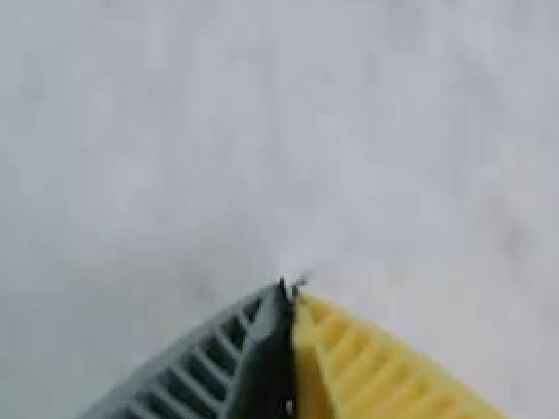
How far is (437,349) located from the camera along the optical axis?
0.15 metres

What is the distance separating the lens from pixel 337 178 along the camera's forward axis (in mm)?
160

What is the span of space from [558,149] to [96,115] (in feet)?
0.28

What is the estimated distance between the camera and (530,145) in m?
0.15

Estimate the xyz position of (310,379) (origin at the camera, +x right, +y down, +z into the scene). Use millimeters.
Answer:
(4, 23, 122)

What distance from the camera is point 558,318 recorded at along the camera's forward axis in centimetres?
14.9

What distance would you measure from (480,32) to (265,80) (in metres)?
0.04

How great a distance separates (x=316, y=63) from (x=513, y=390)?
69 mm

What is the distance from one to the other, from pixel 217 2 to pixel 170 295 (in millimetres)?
56

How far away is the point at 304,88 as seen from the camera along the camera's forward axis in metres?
0.16

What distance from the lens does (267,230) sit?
16.0 cm

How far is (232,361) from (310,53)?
0.07m

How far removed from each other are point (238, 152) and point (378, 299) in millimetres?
37

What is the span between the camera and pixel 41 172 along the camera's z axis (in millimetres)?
169

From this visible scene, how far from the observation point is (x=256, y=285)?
15.9 centimetres

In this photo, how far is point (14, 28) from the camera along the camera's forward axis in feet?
0.57

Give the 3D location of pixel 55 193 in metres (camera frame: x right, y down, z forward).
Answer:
(-0.042, -0.003, 0.168)

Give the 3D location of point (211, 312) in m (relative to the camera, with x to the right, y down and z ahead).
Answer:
(-0.012, 0.018, 0.159)
